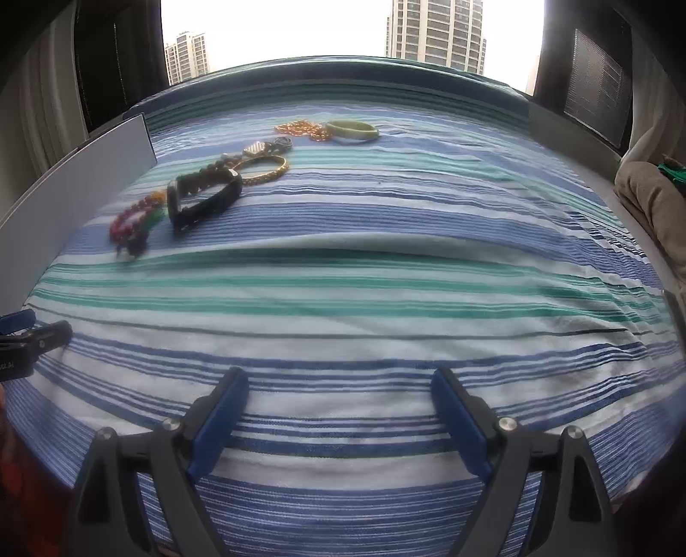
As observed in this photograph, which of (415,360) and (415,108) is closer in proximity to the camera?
(415,360)

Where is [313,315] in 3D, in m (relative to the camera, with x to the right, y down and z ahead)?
(-0.016, 0.011, 0.143)

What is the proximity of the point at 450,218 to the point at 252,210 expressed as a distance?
166 mm

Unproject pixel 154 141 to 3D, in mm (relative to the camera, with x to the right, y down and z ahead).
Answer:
(-465, -379, 450)

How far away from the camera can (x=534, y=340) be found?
0.130 m

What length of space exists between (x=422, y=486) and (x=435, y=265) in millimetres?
132

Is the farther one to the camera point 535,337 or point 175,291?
point 175,291

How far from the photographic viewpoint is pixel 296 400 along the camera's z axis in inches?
4.48

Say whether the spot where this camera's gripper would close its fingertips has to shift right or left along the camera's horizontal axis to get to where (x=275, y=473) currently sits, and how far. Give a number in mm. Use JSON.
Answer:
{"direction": "left", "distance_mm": 29}

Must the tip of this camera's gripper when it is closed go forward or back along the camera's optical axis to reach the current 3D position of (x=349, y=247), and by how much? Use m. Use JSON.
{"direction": "forward", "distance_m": 0.044}

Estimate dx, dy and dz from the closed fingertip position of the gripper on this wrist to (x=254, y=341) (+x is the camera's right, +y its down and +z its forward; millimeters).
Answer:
(-47, -12, 3)

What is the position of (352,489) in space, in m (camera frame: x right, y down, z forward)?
(0.004, 0.081, 0.088)

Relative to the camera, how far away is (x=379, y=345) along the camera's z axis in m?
0.132

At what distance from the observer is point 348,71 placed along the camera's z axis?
492 mm

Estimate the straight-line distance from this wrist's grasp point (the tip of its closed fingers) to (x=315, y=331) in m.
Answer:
0.024

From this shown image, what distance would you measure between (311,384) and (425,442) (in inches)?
2.35

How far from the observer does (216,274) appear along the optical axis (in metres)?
0.161

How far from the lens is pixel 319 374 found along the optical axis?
0.122 m

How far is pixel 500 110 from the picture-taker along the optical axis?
49.0 cm

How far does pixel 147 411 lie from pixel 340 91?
0.719m

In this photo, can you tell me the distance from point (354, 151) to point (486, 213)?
176 mm

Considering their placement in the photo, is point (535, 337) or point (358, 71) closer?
point (535, 337)

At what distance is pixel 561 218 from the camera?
0.220m

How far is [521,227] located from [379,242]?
0.147m

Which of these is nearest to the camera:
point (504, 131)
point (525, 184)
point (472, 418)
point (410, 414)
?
point (472, 418)

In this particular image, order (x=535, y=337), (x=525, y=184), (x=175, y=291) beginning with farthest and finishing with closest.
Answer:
(x=525, y=184) → (x=175, y=291) → (x=535, y=337)

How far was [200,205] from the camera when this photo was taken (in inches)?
7.79
